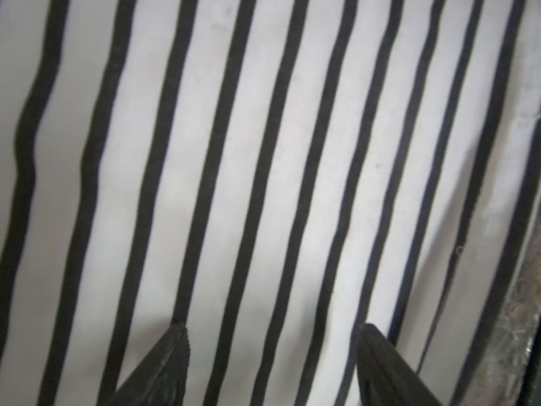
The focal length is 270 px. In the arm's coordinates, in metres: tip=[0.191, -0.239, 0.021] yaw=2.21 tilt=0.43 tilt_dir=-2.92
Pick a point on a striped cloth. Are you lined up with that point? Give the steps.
Striped cloth: pixel (228, 137)
Going straight down, the gripper lands at: (267, 316)
Offset right in the image ≈ -0.014 m
Offset up in the image ≈ 0.065 m
Image right, in the arm's axes = (cos(yaw), sin(yaw)) = (cos(2.21), sin(2.21)) = (-0.597, 0.803)
Image up, in the arm's axes = (-sin(yaw), cos(yaw)) = (-0.803, -0.597)
Move = offset right × image right + offset up × image up = -0.014 × (-0.597, 0.803) + 0.065 × (-0.803, -0.597) = (-0.044, -0.050) m
Goal = tip + move = (0.191, -0.239) + (-0.044, -0.050) = (0.147, -0.289) m
Length of the move = √((-0.044)² + (-0.050)²) = 0.067 m
Lined up (within 0.02 m)? 0.067 ≥ 0.02, so no
